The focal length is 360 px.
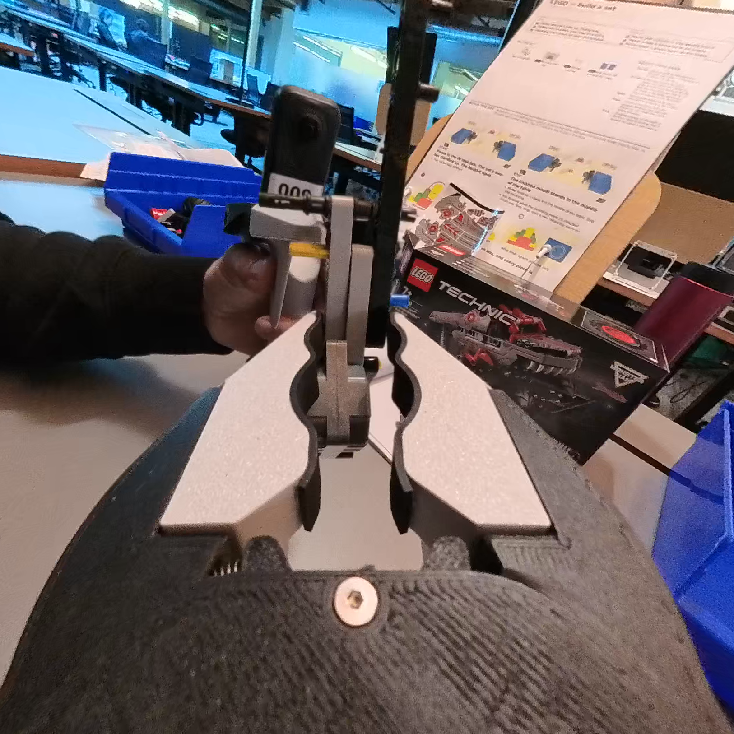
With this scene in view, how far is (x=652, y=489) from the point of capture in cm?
42.2

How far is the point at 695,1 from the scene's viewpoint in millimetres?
3283

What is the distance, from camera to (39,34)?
145.86 inches

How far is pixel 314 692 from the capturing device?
4.4 cm

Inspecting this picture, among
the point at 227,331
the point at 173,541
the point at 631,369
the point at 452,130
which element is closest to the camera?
the point at 173,541

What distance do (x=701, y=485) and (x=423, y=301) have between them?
297mm

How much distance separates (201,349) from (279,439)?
0.242m

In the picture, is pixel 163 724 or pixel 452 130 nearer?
pixel 163 724

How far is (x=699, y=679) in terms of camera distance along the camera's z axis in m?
0.050

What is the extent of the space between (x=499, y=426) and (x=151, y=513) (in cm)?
7.2

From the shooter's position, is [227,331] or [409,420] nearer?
[409,420]

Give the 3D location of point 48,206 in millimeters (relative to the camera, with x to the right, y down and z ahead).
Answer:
(-477, -242, 515)

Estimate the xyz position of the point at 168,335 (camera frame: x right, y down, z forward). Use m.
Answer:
(-0.155, -0.026, 0.278)

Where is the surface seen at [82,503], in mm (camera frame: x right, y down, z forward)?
(-176, 83, 224)

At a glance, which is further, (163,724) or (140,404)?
(140,404)

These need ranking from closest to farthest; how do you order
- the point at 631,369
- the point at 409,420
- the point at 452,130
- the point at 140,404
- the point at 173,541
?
the point at 173,541 < the point at 409,420 < the point at 140,404 < the point at 631,369 < the point at 452,130

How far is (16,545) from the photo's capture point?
19.7 centimetres

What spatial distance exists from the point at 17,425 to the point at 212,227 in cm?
30.6

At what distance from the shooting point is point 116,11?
455.7cm

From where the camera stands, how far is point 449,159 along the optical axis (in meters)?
0.544

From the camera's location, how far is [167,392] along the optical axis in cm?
31.4

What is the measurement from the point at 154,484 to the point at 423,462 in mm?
52

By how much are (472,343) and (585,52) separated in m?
0.461
